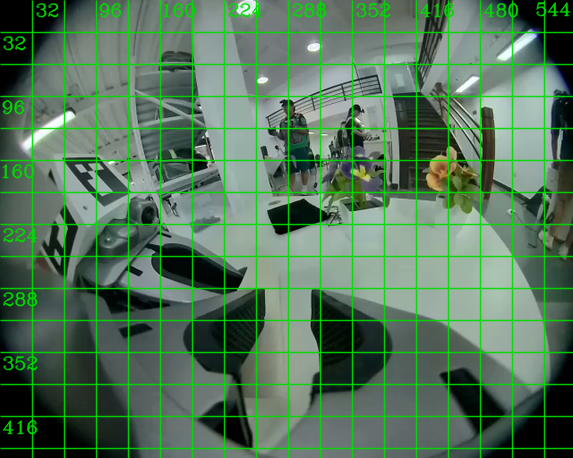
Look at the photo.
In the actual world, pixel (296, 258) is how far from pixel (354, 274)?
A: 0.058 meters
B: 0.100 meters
B
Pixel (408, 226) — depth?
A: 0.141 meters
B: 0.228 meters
B
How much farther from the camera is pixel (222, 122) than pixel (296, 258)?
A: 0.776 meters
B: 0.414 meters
B
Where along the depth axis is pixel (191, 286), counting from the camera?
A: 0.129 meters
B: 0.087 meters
B
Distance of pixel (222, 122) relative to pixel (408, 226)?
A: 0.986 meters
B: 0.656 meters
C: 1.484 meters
A
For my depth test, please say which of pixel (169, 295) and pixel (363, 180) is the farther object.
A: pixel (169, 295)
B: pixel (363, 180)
B
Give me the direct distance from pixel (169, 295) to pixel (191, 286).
0.019 meters.
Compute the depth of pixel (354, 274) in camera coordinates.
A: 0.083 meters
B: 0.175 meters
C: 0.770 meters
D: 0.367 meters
B
